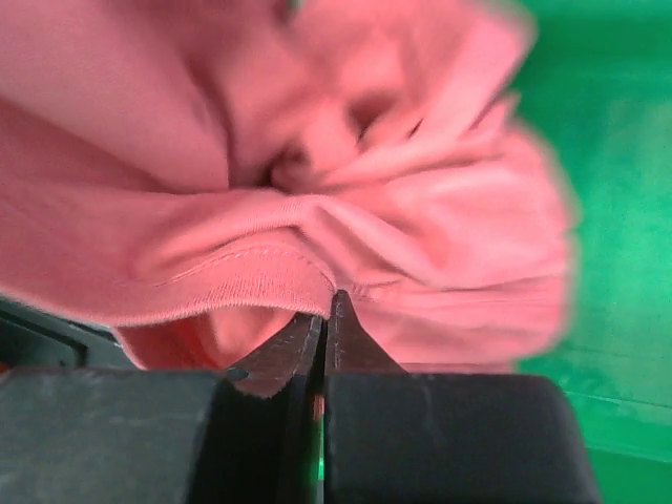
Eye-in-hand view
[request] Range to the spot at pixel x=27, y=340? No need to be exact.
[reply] 12 inches from the camera.
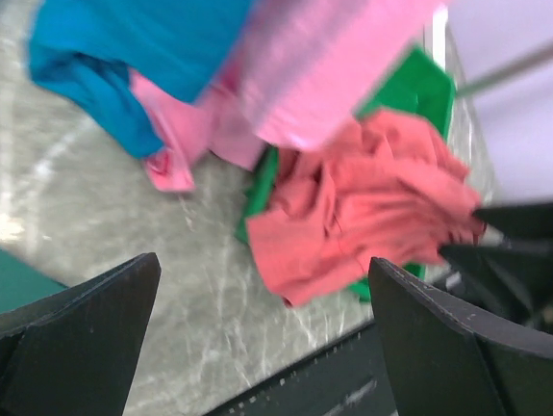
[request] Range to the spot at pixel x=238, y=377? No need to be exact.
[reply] 15 inches from the camera.
